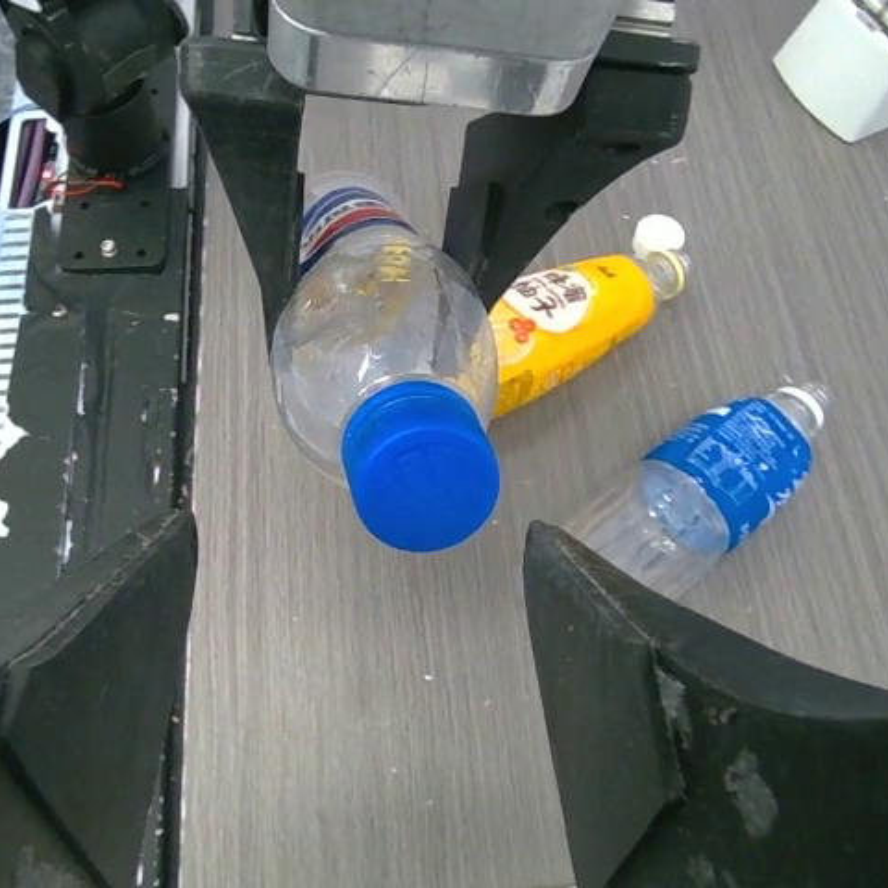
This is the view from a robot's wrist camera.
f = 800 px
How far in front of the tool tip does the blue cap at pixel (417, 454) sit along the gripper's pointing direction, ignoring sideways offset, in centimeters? 1.6 cm
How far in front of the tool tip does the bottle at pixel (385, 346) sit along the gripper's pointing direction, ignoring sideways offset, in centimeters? 4.9 cm
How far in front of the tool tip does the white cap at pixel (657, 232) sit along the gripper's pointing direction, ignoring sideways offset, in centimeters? 35.7 cm
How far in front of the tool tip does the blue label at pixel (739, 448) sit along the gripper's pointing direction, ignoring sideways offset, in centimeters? 18.1 cm
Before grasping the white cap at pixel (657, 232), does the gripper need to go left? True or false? false
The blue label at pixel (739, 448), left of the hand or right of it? right
